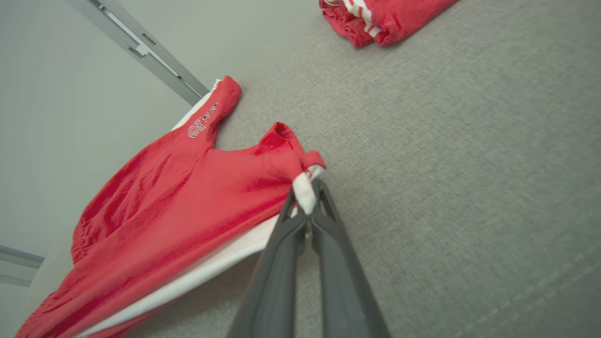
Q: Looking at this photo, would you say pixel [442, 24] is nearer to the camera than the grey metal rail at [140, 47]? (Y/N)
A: Y
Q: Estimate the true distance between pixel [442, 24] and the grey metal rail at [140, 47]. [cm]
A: ~72.0 cm
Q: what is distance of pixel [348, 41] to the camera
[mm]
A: ~249 mm
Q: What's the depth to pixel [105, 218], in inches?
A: ~11.2 in
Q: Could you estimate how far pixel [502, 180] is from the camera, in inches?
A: ~4.7 in
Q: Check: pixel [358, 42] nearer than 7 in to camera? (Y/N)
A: N
